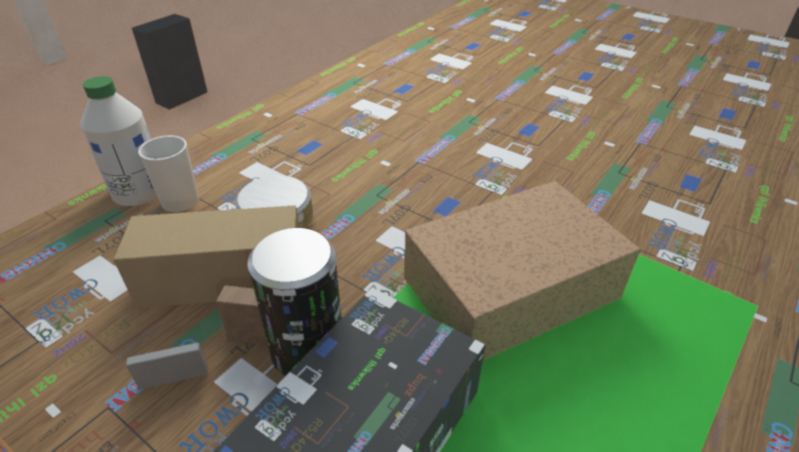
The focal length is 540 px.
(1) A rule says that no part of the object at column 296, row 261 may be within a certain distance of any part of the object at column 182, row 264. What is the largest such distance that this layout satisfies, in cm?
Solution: ~3.9 cm
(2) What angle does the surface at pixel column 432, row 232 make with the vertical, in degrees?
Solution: ~90 deg
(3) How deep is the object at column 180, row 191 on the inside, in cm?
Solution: ~6.8 cm
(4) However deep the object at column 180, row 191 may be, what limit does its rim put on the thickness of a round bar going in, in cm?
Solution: ~4.8 cm
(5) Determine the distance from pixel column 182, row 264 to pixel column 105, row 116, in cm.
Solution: ~21.5 cm
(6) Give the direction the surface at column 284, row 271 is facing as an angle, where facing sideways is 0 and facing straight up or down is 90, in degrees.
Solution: ~90 deg
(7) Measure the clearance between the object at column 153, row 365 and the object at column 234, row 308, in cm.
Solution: ~3.0 cm
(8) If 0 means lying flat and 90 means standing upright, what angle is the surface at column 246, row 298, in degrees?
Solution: ~0 deg
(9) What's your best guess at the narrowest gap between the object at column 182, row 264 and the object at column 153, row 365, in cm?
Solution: ~7.7 cm
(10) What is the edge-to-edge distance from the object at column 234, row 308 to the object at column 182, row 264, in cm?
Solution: ~3.1 cm
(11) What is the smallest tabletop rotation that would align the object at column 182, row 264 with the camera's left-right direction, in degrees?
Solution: ~7 deg
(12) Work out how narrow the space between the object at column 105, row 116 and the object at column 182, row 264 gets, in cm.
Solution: ~11.5 cm
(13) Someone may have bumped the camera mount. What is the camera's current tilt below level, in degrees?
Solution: ~40 deg
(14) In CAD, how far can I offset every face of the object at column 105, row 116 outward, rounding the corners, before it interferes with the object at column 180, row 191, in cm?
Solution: ~0.5 cm
